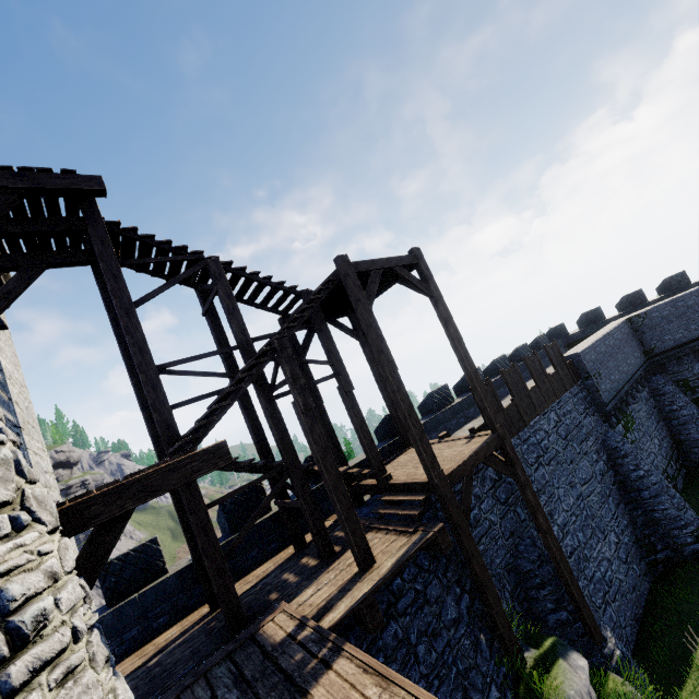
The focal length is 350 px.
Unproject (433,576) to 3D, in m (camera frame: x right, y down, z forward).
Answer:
(1.81, 4.91, 7.58)

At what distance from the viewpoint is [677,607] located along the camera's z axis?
39.1 feet

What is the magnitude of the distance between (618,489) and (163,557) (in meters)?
17.3

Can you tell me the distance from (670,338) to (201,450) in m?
26.3

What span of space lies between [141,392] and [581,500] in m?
15.3

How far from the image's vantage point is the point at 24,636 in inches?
107

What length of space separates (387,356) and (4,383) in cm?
817

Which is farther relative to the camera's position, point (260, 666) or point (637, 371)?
point (637, 371)

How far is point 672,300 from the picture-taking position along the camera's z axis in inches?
815

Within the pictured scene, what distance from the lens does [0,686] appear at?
2.51m

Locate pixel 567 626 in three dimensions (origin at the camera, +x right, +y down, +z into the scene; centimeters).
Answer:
(596, 758, 956)

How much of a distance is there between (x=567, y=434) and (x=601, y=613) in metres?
5.93

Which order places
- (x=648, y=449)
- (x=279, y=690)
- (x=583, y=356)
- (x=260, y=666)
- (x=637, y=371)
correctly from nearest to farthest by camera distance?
(x=279, y=690) → (x=260, y=666) → (x=583, y=356) → (x=648, y=449) → (x=637, y=371)

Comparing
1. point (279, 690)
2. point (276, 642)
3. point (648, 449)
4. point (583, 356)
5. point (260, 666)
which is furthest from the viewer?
point (648, 449)

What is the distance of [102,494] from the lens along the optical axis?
415 cm

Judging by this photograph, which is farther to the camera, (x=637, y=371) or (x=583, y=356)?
(x=637, y=371)

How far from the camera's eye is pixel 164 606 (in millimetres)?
8453

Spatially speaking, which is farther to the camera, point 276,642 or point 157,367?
point 157,367

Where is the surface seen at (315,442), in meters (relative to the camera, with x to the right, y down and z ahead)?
(-0.72, 1.96, 7.33)

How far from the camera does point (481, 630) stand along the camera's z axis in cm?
783

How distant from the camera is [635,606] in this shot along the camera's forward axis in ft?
41.8

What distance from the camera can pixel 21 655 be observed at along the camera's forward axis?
8.86ft

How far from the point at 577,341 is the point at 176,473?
27.7 meters
